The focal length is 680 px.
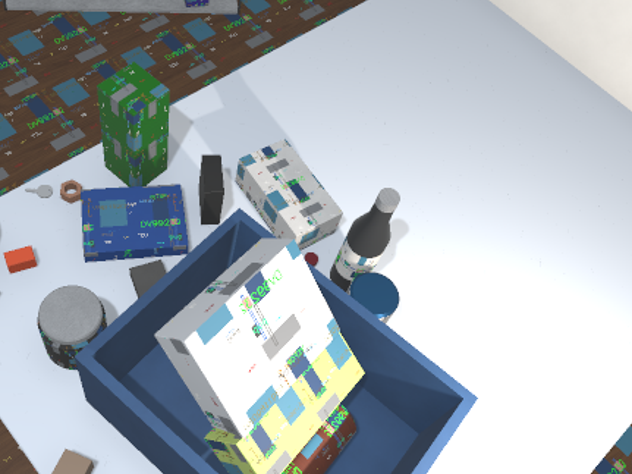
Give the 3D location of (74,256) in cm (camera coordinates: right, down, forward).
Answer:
(-37.9, 3.0, 103.5)

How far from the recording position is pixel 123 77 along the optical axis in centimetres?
98.5

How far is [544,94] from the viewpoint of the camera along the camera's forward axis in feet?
4.729

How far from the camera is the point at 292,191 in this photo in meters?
1.104

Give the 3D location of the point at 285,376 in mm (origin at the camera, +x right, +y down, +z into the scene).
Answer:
(-39, 172, 838)

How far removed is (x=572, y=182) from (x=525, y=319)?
329mm

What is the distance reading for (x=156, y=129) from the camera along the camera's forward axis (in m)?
1.035

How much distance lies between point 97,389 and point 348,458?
36.7 cm

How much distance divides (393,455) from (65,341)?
48.5cm

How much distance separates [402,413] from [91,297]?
0.471m

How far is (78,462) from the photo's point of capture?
33.35 inches

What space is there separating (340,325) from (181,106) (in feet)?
1.777

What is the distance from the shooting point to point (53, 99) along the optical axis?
7.354 ft

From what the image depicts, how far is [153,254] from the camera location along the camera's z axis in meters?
1.055

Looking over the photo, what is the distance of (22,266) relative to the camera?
3.262 feet

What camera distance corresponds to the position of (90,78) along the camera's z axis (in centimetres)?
231.9

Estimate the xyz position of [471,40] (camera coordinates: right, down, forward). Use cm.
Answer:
(32.7, -41.8, 148.5)
